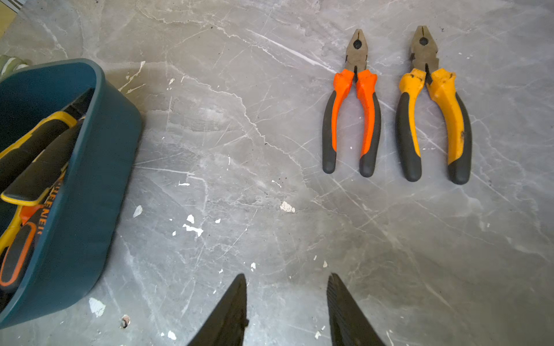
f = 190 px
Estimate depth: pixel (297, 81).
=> 9.3 inches
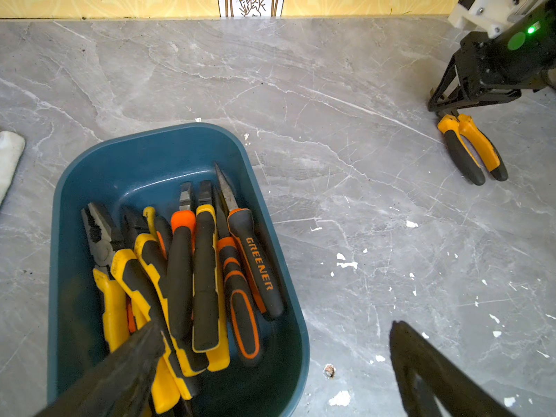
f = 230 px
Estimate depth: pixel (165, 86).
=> 12.9 inches
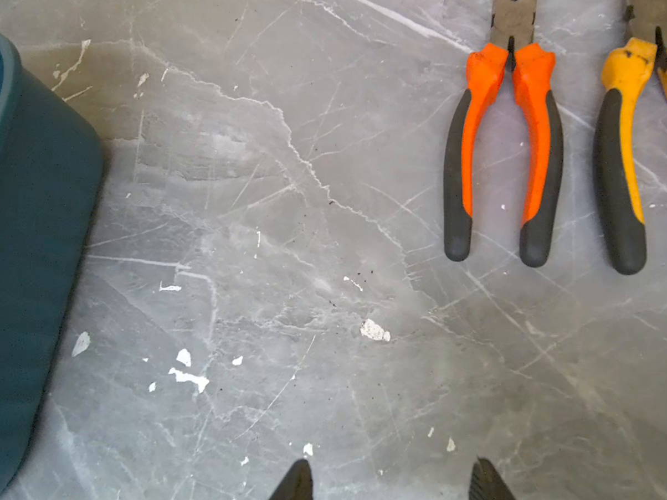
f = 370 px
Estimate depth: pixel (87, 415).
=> 8.4 inches
